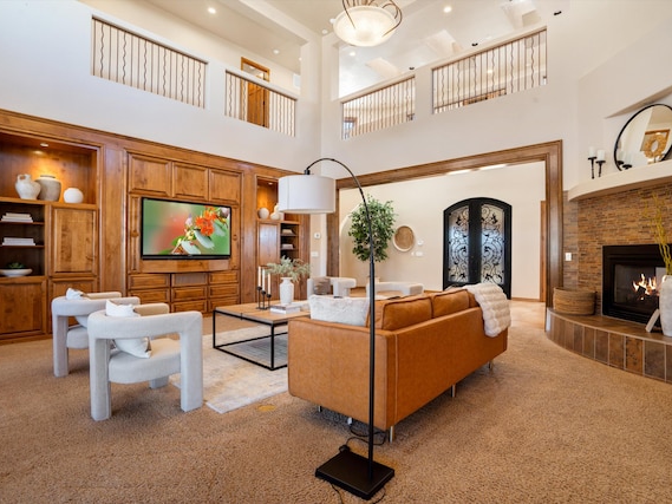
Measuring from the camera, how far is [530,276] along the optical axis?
8373mm

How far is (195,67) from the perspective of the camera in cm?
641

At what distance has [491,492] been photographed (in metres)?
1.72

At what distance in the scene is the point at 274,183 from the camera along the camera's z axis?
25.0 ft

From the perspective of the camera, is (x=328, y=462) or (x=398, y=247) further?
(x=398, y=247)

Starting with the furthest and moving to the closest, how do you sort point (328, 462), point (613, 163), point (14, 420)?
point (613, 163)
point (14, 420)
point (328, 462)

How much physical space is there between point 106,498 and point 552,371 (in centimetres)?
356

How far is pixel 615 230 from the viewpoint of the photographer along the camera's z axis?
14.2 feet

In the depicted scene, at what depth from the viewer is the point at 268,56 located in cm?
882

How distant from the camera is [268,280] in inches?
167

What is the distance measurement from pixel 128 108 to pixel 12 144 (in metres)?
1.48

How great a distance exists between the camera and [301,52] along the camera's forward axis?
8.02m

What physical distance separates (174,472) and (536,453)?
195cm

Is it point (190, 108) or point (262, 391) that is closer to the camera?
point (262, 391)

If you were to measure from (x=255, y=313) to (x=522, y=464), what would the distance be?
2777 millimetres

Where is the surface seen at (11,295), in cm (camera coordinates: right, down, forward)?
(-390, 53, 453)

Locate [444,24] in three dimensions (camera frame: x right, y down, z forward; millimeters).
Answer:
(2196, -4596, 7429)

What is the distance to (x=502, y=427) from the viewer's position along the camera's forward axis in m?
2.35

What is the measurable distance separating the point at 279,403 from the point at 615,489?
6.64 feet

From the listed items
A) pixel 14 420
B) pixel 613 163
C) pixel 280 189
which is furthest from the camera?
pixel 613 163

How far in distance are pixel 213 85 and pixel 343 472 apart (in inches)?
250

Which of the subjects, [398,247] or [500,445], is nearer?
[500,445]

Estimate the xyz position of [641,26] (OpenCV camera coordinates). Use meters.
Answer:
(3.51, -2.59, 4.18)
